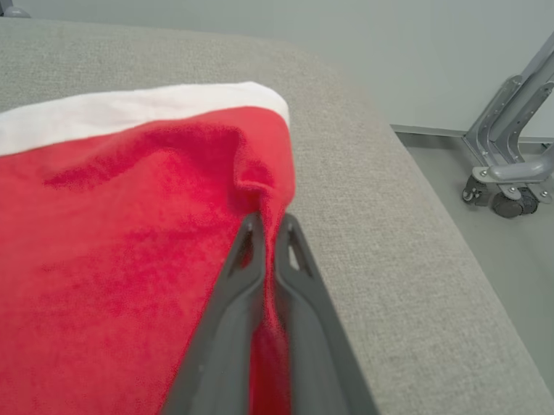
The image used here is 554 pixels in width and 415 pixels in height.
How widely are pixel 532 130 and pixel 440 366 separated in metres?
1.015

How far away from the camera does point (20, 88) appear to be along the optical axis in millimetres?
208

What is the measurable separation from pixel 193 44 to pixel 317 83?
110 mm

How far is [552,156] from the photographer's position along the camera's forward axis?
0.819 m

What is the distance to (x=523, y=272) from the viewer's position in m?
0.720

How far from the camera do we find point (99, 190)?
145mm

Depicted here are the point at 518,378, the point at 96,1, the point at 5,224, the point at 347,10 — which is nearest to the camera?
the point at 5,224

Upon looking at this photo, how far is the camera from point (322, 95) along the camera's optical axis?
289mm

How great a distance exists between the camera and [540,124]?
0.918 m

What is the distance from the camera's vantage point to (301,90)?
11.16 inches

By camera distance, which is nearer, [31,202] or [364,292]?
[31,202]

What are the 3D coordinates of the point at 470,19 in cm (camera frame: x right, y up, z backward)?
(36.9, 35.9, -66.4)

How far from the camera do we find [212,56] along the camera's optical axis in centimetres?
28.7

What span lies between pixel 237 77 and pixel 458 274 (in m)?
0.206

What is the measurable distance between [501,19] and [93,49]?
0.754 metres

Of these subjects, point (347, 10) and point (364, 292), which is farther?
point (347, 10)

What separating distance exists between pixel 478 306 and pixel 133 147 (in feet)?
0.627

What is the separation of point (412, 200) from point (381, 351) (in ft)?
0.355

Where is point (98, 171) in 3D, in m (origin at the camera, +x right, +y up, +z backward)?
(-0.076, 0.016, -0.148)

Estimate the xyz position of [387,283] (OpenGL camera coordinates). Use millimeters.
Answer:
(57, -39, -184)

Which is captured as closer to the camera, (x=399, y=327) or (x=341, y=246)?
(x=399, y=327)

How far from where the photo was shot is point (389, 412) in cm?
14.5

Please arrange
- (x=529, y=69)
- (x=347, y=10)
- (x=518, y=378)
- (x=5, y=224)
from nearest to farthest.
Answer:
1. (x=5, y=224)
2. (x=518, y=378)
3. (x=347, y=10)
4. (x=529, y=69)
